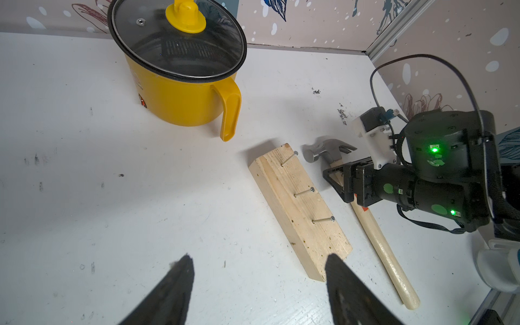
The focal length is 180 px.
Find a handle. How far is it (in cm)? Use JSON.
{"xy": [226, 88], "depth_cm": 24.1}
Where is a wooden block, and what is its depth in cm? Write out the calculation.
Pixel: (318, 239)
Edges: (280, 225), (323, 201)
Size in the image = √((323 − 280)² + (225 − 201)²) = 49 px
Actual size ≈ 8.5 cm
Distance from the camera = focal length × actual size / size in the image = 180 × 8.5 / 49 = 31.2 cm
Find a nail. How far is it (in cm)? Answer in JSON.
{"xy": [327, 219], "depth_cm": 27.1}
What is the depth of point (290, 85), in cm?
46.9
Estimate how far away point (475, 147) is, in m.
0.182
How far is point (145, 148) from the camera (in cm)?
29.2
